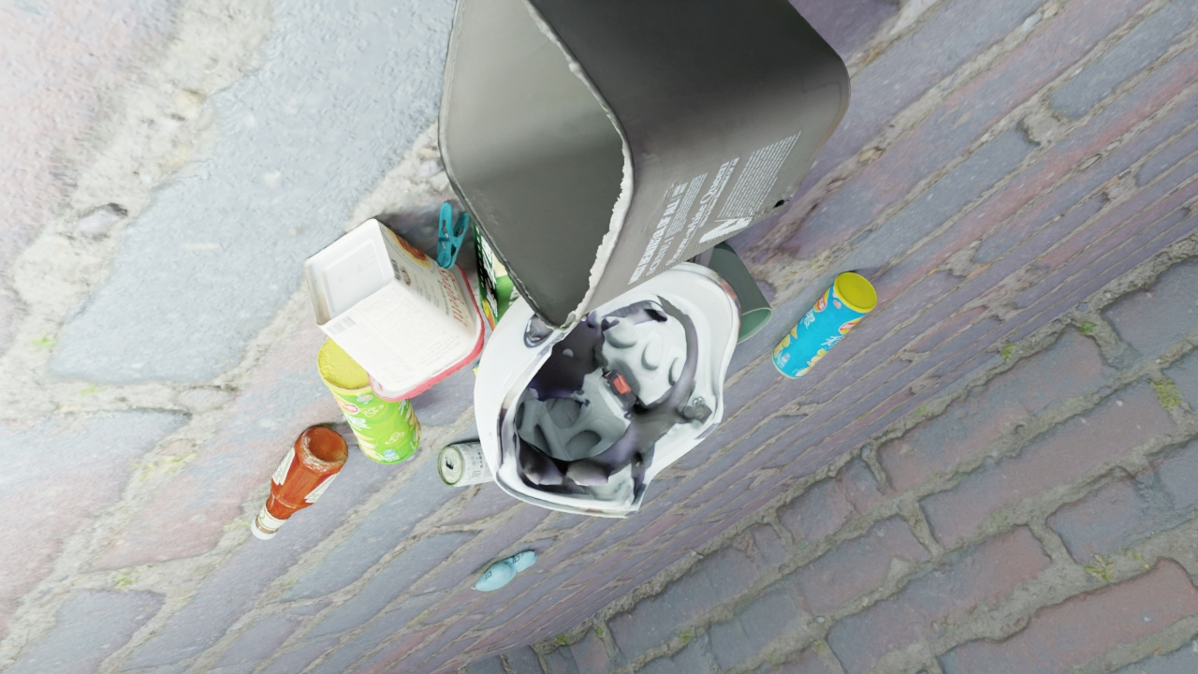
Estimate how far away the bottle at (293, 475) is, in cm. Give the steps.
Edge pixels: (335, 430), (259, 539)
True size across the line of sight: about 15.5 cm
Size in the image = sqrt((335 - 259)^2 + (539 - 430)^2) = 133 px
Focal length: about 860 px
Depth = focal length * true size / size in the image = 860 * 15.5 / 133 = 100.2 cm
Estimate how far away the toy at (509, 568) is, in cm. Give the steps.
Edge pixels: (476, 590), (534, 551)
True size across the line of sight: about 15.5 cm
Size in the image = sqrt((534 - 476)^2 + (590 - 551)^2) = 70 px
Depth = focal length * true size / size in the image = 860 * 15.5 / 70 = 190.4 cm
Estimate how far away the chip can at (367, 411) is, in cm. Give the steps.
Edge pixels: (329, 338), (398, 463)
True size across the line of sight: about 14.9 cm
Size in the image = sqrt((398 - 329)^2 + (463 - 338)^2) = 143 px
Depth = focal length * true size / size in the image = 860 * 14.9 / 143 = 89.6 cm
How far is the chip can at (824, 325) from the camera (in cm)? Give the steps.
Edge pixels: (777, 370), (868, 280)
True size across the line of sight: about 20.5 cm
Size in the image = sqrt((868 - 777)^2 + (370 - 280)^2) = 128 px
Depth = focal length * true size / size in the image = 860 * 20.5 / 128 = 137.7 cm
